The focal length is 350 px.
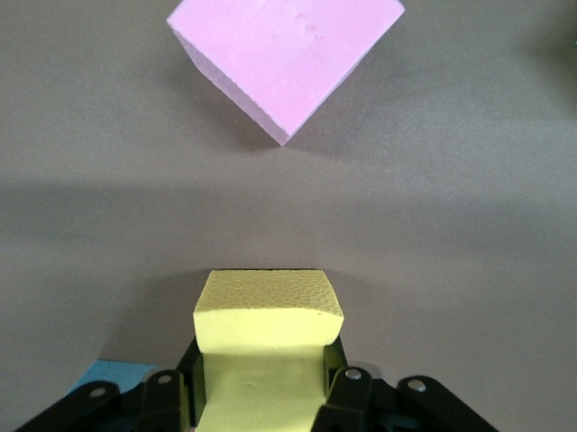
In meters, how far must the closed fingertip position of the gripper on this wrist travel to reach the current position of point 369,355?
0.074

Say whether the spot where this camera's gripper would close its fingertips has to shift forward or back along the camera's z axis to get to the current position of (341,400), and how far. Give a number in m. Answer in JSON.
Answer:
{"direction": "back", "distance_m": 0.064}

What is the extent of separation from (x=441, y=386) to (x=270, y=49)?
12.6 centimetres

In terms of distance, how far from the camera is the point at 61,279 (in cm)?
19.1

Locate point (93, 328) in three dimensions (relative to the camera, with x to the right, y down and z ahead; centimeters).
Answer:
(-11.2, 6.3, 19.6)

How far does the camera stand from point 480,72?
0.620ft

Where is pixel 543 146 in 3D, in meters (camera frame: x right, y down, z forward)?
(0.144, -0.041, 0.196)

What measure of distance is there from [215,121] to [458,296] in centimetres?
17.1

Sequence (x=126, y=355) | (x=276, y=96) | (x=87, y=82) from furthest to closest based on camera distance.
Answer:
(x=126, y=355)
(x=87, y=82)
(x=276, y=96)

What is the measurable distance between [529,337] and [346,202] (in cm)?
14.2

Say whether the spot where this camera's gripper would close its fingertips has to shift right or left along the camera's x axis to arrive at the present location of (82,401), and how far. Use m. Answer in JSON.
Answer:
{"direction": "left", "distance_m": 0.050}

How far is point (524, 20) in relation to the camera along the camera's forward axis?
7.34 inches

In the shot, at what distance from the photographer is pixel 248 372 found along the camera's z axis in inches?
5.16

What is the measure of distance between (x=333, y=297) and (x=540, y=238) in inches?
5.54

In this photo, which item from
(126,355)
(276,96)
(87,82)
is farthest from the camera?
(126,355)

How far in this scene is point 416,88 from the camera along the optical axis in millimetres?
189

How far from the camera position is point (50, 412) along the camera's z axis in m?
0.097

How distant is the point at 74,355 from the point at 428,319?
206 millimetres

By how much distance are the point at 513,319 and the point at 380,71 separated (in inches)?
6.57

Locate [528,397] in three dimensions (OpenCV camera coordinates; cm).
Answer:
(14.9, 11.3, 21.7)

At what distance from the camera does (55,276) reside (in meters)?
0.191

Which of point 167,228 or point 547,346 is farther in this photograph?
point 547,346

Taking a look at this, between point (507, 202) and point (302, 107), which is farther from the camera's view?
point (507, 202)

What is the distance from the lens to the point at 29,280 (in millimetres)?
190

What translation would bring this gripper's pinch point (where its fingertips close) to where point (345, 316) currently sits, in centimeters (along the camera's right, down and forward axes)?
(4.3, -0.2, 3.8)

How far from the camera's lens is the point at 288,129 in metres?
0.130

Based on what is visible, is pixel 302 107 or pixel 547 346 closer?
pixel 302 107
